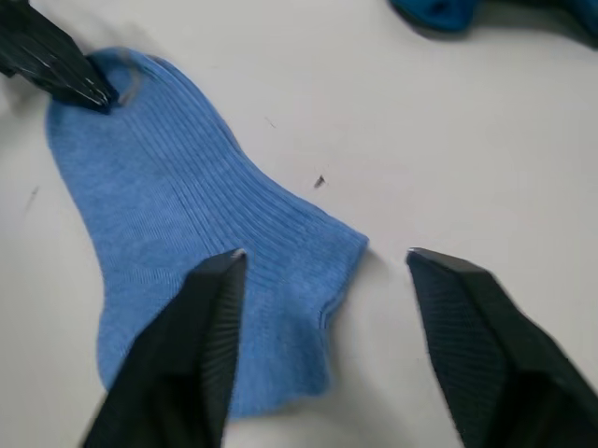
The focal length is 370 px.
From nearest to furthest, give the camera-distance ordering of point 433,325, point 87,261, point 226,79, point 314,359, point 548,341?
point 548,341
point 433,325
point 314,359
point 87,261
point 226,79

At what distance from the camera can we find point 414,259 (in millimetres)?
107

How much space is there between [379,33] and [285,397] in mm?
196

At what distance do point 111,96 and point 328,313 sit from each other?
17.2cm

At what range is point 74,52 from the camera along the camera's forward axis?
19.7 cm

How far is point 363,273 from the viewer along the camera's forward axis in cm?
13.9

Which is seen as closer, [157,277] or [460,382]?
[460,382]

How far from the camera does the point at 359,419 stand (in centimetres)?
11.4

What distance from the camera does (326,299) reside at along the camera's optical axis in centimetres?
13.0

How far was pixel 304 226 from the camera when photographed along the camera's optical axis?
148 millimetres

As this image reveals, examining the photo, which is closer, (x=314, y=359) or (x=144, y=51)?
(x=314, y=359)

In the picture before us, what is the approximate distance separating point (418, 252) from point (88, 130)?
0.614 feet

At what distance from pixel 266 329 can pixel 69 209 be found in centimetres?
12.3

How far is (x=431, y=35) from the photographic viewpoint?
0.202 metres

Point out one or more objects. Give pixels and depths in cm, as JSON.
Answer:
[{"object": "cuff", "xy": [319, 280], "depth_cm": 13.4}]

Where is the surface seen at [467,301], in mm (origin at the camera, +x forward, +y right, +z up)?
(70, 33, -15)

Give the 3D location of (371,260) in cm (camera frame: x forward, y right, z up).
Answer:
(14.1, 2.8, -1.4)

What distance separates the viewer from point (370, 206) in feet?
0.503
